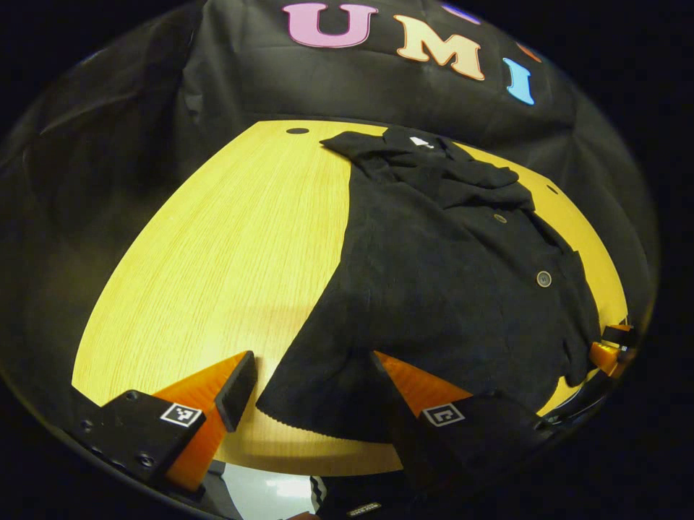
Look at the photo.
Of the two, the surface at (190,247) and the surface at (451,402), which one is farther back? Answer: surface at (190,247)
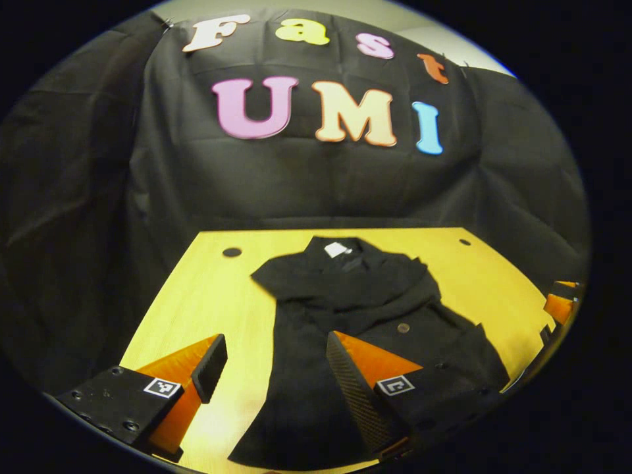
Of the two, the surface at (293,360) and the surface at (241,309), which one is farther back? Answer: surface at (241,309)
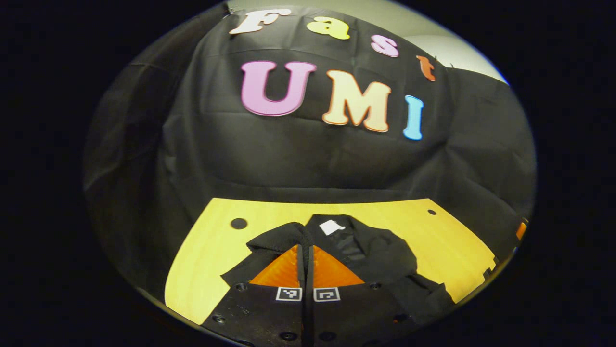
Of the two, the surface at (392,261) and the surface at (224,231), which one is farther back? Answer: surface at (224,231)
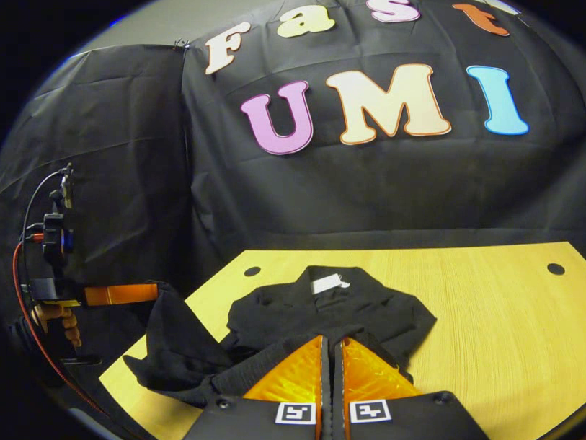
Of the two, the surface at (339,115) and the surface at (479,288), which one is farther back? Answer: surface at (339,115)
